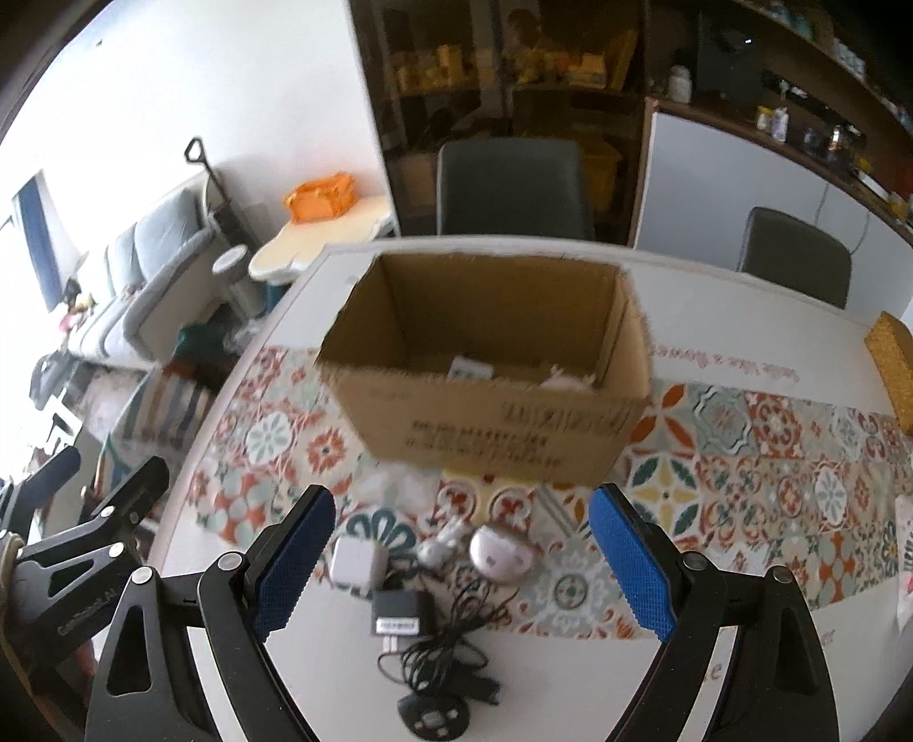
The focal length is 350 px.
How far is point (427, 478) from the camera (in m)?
0.34
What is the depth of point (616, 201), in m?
1.01
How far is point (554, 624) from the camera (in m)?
0.25
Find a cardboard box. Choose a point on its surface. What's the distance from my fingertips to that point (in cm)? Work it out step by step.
Where the fingertips would meet: pixel (464, 490), depth: about 12.9 cm
Cardboard box: pixel (530, 315), depth: about 33.9 cm
Ahead = object depth - fingertip depth = 33.9 - 12.9 = 21.0 cm
Right of the fingertips: about 6.7 cm
Down from the fingertips: about -11.3 cm
Straight-line distance = sqrt(ahead^2 + right^2 + down^2) = sqrt(21.0^2 + 6.7^2 + (-11.3)^2) = 24.8 cm
